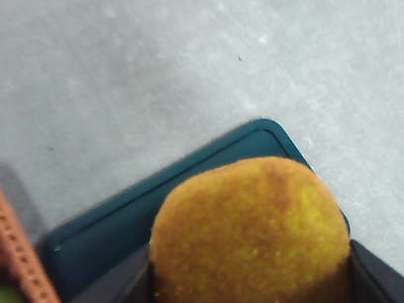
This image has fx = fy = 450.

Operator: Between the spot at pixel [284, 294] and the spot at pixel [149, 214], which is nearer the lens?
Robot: the spot at pixel [284, 294]
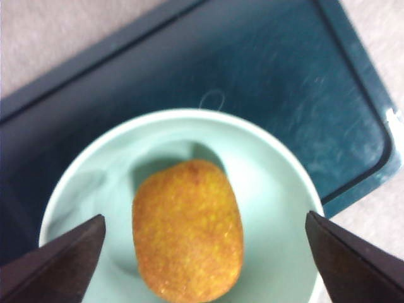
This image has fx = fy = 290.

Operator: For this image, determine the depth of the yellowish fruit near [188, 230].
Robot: 0.132 m
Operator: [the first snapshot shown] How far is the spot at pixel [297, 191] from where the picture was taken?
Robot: 0.108 m
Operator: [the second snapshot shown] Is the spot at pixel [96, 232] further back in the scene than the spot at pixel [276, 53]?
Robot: no
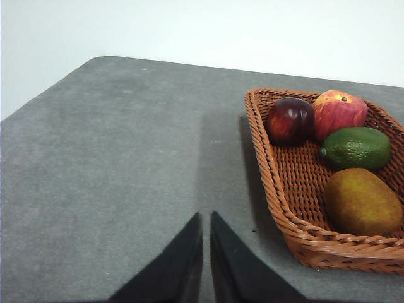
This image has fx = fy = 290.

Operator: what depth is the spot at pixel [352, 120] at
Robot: 0.358 m
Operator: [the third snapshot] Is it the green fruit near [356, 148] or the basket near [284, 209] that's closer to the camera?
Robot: the basket
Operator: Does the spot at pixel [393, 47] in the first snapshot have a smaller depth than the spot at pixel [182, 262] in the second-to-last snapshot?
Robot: no
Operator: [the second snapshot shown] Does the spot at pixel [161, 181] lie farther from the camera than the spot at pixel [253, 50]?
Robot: no
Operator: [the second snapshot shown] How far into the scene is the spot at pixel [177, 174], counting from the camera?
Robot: 0.141 m
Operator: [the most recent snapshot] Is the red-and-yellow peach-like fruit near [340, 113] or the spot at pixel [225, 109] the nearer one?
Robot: the red-and-yellow peach-like fruit near [340, 113]
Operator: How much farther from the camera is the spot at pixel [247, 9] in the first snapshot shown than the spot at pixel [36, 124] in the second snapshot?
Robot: 0.378 m
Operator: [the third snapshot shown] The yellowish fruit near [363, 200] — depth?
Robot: 0.243 m
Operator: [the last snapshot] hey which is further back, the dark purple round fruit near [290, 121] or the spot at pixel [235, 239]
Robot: the dark purple round fruit near [290, 121]
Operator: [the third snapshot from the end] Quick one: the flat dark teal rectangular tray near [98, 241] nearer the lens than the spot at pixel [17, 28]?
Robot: yes
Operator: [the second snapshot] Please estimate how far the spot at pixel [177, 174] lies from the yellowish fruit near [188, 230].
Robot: 0.027 m
